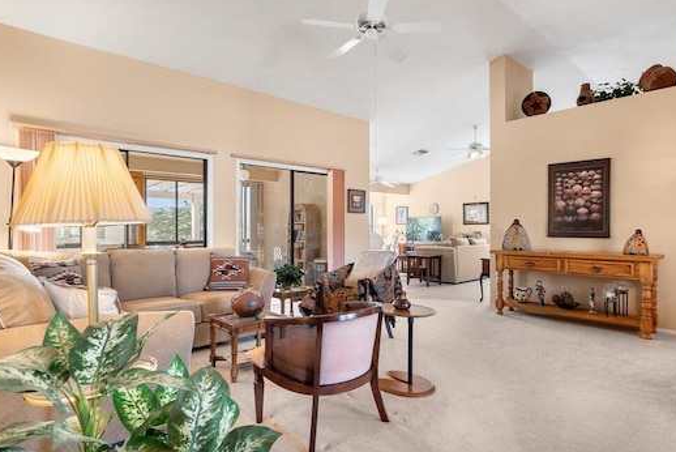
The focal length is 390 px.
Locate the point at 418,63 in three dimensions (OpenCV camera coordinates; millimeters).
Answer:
(1088, -2176, 5192)

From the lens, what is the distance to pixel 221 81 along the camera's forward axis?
506 cm

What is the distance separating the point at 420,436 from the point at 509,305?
3.40 metres

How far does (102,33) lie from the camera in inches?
156

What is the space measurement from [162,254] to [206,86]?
7.19 ft

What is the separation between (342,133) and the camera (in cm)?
650

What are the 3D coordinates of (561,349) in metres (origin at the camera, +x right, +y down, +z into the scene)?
(2.12, 1.17, 3.56)

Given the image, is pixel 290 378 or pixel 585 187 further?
pixel 585 187

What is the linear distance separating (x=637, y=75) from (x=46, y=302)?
7.27 metres

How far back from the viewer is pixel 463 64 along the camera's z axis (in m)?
5.41

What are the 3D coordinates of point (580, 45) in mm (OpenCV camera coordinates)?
(3099, -2306, 4837)

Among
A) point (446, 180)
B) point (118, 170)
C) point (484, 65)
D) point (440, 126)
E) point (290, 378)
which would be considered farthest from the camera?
point (446, 180)

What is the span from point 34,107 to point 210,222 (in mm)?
2050

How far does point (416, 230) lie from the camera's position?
11948 mm

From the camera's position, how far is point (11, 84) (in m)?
3.77

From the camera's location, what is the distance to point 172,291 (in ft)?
13.5

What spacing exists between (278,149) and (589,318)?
14.7ft

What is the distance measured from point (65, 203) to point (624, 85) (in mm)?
5528

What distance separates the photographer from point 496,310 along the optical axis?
17.1ft

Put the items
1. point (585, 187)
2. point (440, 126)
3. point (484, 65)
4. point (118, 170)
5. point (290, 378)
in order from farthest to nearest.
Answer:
point (440, 126) > point (484, 65) > point (585, 187) > point (290, 378) > point (118, 170)

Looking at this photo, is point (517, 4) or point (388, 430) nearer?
point (388, 430)

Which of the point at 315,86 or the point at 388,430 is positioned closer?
the point at 388,430

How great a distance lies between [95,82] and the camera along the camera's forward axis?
13.8ft
